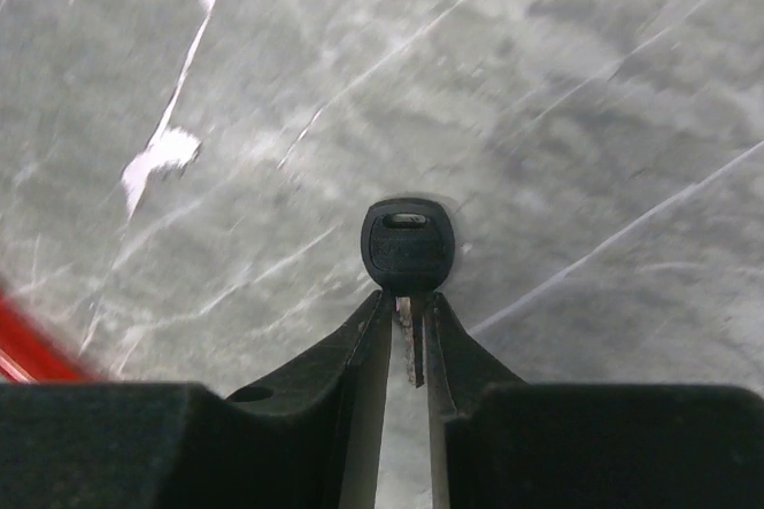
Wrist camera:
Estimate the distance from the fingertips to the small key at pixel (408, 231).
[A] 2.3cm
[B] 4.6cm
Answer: [A]
